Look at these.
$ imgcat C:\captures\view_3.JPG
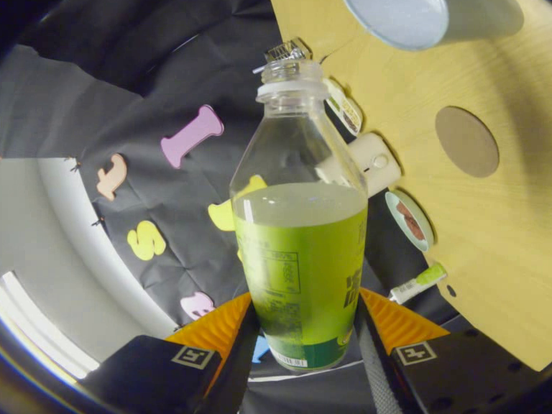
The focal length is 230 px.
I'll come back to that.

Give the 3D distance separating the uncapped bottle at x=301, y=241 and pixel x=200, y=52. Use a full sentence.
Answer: The estimated distance from pixel x=200, y=52 to the uncapped bottle at x=301, y=241 is 0.984 m.
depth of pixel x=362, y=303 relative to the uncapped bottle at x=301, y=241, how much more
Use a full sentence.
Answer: Along the optical axis, pixel x=362, y=303 is offset behind the uncapped bottle at x=301, y=241 by 0.028 m.
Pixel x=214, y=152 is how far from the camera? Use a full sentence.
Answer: In this image, the depth of pixel x=214, y=152 is roughly 0.809 m.
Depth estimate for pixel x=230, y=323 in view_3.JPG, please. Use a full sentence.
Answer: The image puts pixel x=230, y=323 in view_3.JPG at a depth of 0.104 m.
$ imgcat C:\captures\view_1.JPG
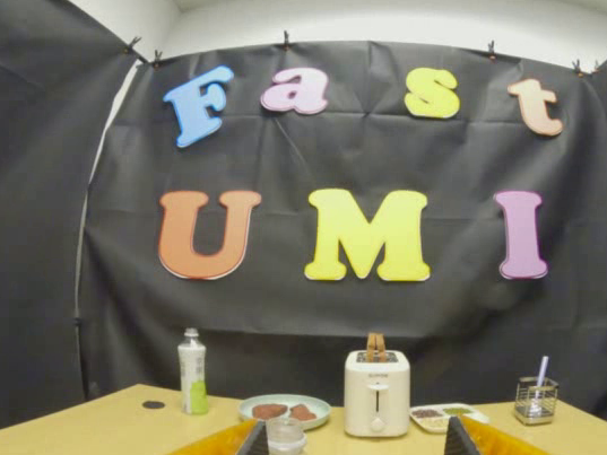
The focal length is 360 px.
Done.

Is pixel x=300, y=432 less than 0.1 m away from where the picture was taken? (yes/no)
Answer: No.
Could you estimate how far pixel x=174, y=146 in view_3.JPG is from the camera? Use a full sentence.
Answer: Pixel x=174, y=146 in view_3.JPG lies at roughly 0.823 m from the camera.
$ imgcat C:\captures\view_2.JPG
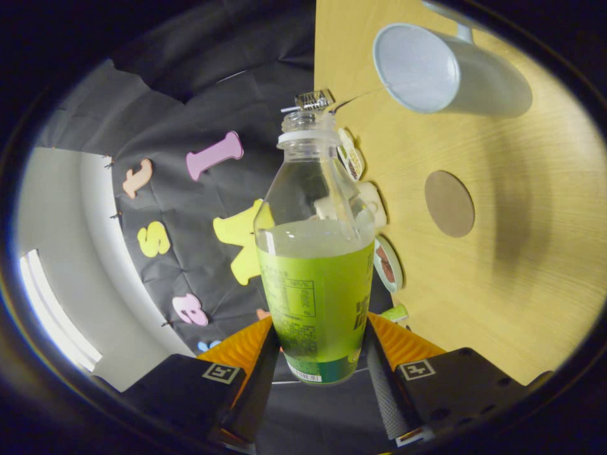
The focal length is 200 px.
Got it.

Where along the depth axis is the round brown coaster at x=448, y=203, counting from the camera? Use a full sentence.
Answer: The camera sees the round brown coaster at x=448, y=203 at a depth of 0.250 m.
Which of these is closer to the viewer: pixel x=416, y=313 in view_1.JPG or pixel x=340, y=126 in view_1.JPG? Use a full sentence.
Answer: From the camera's viewpoint, the closer of pixel x=416, y=313 in view_1.JPG and pixel x=340, y=126 in view_1.JPG is pixel x=416, y=313 in view_1.JPG.
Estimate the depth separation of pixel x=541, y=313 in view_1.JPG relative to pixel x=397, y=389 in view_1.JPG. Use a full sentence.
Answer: Depth-wise, pixel x=541, y=313 in view_1.JPG exceeds pixel x=397, y=389 in view_1.JPG by 0.250 m.
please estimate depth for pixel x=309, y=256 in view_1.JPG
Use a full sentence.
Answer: The camera sees pixel x=309, y=256 in view_1.JPG at a depth of 0.959 m.
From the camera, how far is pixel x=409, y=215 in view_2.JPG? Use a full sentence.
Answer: The depth of pixel x=409, y=215 in view_2.JPG is 0.443 m.
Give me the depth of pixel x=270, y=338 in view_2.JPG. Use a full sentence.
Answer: The depth of pixel x=270, y=338 in view_2.JPG is 0.110 m.
